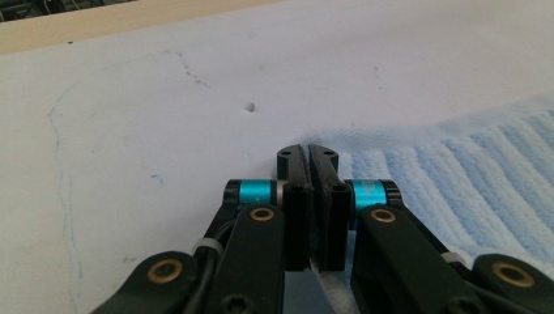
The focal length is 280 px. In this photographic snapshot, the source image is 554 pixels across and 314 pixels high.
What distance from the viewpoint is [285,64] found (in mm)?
175

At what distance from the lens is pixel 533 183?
13.7 centimetres

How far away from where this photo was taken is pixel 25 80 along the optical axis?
15.4 centimetres

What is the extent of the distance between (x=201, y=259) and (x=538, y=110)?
20.8cm

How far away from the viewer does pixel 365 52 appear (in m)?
0.187

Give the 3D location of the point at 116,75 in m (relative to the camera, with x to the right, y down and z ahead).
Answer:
(-0.091, -0.047, 0.161)

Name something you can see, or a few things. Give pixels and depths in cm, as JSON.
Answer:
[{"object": "towel", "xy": [471, 170], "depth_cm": 13.9}]

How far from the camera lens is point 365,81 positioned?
0.171m

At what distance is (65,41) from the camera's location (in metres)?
0.175

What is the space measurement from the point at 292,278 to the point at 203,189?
0.056 meters

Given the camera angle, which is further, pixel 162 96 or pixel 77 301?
pixel 162 96

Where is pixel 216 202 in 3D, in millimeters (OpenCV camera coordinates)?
(-26, 19, 121)

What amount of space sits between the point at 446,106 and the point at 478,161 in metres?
0.038

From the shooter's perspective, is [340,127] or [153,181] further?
[340,127]

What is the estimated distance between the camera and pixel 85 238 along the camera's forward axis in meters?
0.109

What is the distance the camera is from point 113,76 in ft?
0.525

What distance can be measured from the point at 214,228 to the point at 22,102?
0.143 m
